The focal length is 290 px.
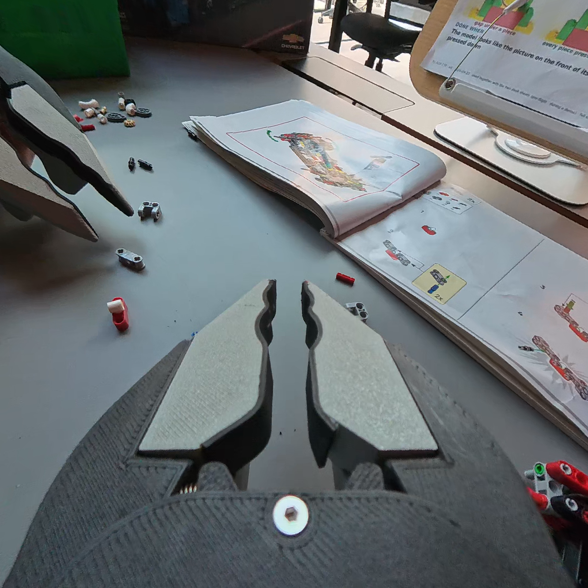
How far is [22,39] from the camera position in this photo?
388 mm

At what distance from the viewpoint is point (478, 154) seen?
42.4cm

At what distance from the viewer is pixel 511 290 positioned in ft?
0.815

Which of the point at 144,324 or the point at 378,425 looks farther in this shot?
the point at 144,324

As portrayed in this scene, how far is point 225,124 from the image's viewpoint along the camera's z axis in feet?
1.247

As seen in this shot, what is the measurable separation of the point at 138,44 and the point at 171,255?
1.835 feet

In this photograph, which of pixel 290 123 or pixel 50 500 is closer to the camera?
pixel 50 500

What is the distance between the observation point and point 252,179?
1.066 feet

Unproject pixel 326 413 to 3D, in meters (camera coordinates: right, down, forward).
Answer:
(0.008, 0.029, 0.070)

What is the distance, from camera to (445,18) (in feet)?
1.214

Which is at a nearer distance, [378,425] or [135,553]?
[135,553]

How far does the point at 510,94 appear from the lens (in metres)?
0.338

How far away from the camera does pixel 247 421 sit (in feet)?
0.222

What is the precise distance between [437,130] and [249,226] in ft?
1.192

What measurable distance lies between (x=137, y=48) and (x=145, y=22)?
0.066 meters

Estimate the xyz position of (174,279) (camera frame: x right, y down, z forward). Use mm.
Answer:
(-93, -10, 229)

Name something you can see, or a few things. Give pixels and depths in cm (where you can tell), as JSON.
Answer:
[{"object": "red pin", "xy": [345, 278], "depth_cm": 24.6}, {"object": "box", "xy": [223, 0], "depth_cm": 56.8}, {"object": "green bin", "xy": [33, 19], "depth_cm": 38.0}, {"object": "grey connector", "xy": [357, 309]}, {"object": "open instruction booklet", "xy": [318, 159], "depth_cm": 35.0}, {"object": "sheet stand", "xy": [546, 57], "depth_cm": 32.4}]

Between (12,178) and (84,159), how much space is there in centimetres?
4.9
